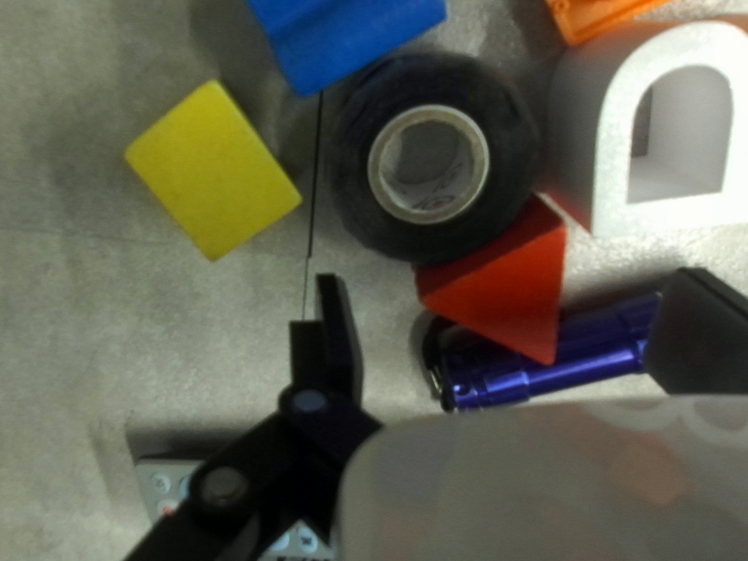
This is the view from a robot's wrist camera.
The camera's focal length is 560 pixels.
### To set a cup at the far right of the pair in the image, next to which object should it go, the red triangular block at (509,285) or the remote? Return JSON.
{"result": "the red triangular block"}

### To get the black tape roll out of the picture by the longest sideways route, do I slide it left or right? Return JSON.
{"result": "left"}

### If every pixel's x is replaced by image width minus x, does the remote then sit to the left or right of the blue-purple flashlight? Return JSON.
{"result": "right"}

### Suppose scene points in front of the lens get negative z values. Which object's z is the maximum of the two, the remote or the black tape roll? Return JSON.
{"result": "the black tape roll"}

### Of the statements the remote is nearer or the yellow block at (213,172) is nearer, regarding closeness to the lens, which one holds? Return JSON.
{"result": "the yellow block is nearer"}

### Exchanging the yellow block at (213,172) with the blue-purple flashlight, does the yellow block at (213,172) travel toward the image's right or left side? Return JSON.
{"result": "right"}

